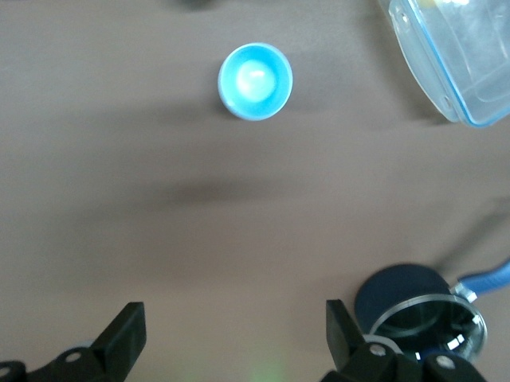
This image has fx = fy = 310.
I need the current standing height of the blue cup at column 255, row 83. About 4.7 centimetres
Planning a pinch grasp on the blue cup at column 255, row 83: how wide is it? About 8.3 centimetres
